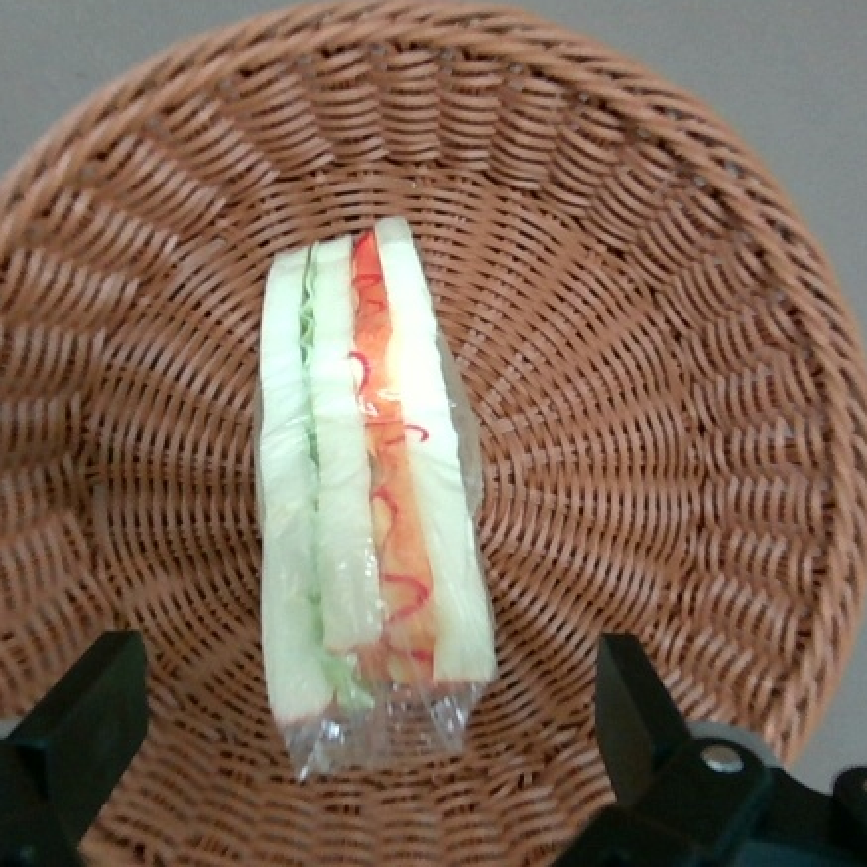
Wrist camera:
Q1. Up or down, and how much, to bring the fingers in line with the basket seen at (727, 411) in the wrist camera picture?
A1. up: 1.2 in

Q2. Up or down, and how much, to bring the fingers in line with the sandwich in the wrist camera picture?
A2. up: 1.0 in

Q3. How far forward must the end effector still travel before its fingertips draw level with the basket?
A3. 4.2 in

